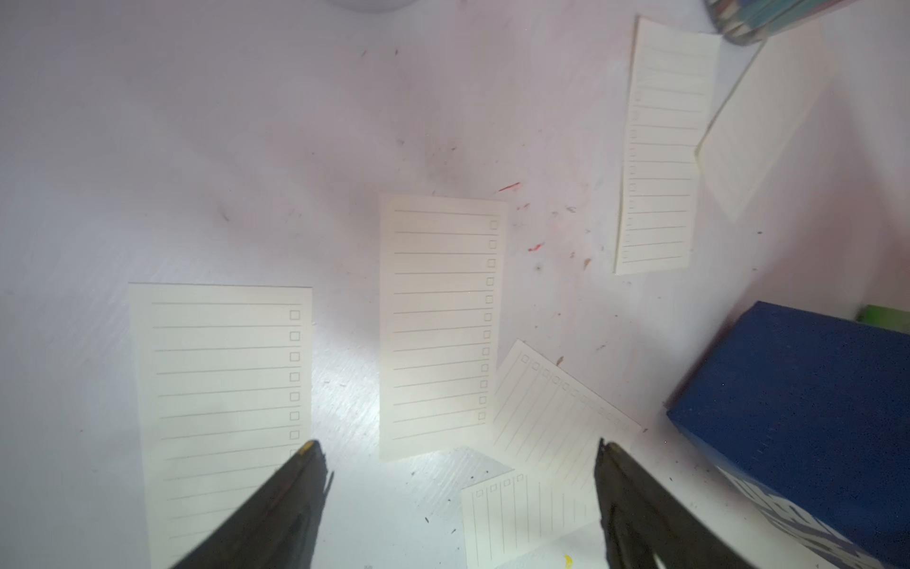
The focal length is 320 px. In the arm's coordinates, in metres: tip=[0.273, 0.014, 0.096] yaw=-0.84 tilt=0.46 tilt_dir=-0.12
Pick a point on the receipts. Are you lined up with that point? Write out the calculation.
Receipts: at (439, 325)
Going straight down, the gripper lands at: (402, 351)
Error right in the image: about 0.021 m
Error up in the image: about 0.012 m
Image right, in the arm's axes = (cos(yaw), sin(yaw)) = (cos(-0.84), sin(-0.84)) = (0.667, -0.745)
Image up, in the arm's axes = (-sin(yaw), cos(yaw)) = (0.745, 0.667)
Move = error right * image right + error up * image up = 0.021 * (0.667, -0.745) + 0.012 * (0.745, 0.667) = (0.023, -0.008) m
Target = tip + move = (0.273, 0.014) + (0.023, -0.008) = (0.296, 0.006) m
Length of the move = sqrt(0.023^2 + (-0.008)^2) = 0.024 m
Lined up (within 0.02 m)? 0.024 >= 0.02, so no
